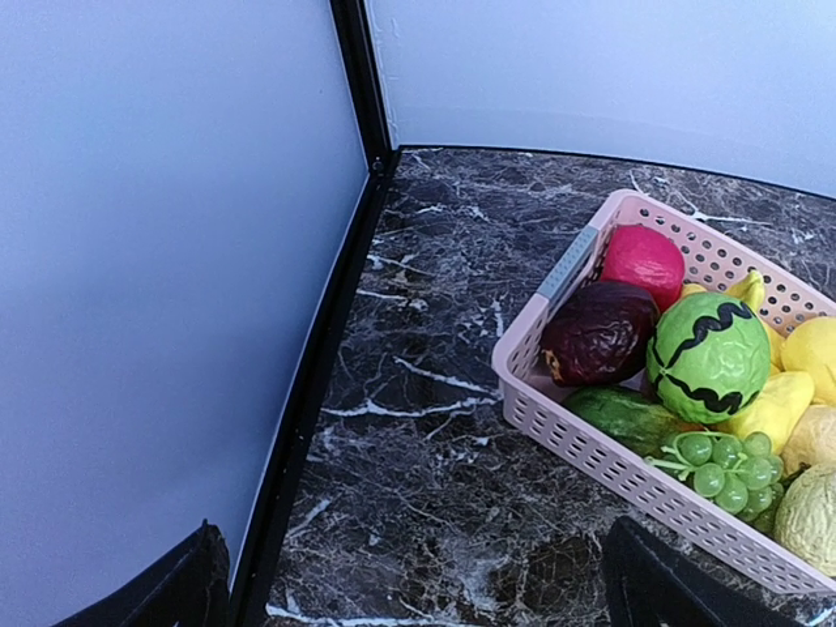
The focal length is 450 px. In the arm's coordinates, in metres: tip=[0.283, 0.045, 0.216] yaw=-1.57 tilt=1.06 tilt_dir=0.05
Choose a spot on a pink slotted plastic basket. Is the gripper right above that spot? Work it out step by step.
Pink slotted plastic basket: pixel (719, 261)
Going straight down, the gripper lands at: (447, 584)
Offset right in the image ≈ 0.239 m
Offset up in the image ≈ 0.203 m
Image right, in the arm's axes = (cos(yaw), sin(yaw)) = (cos(-1.57), sin(-1.57)) = (0.001, -1.000)
Image up, in the arm's axes = (-sin(yaw), cos(yaw)) = (1.000, 0.001)
Move = offset right * image right + offset up * image up = 0.239 * (0.001, -1.000) + 0.203 * (1.000, 0.001) = (0.203, -0.239) m
New position = tip + move = (0.283, 0.045) + (0.203, -0.239) = (0.486, -0.194) m
Distance to move = sqrt(0.203^2 + (-0.239)^2) = 0.314 m
Lined up (within 0.02 m)? 0.314 >= 0.02, so no
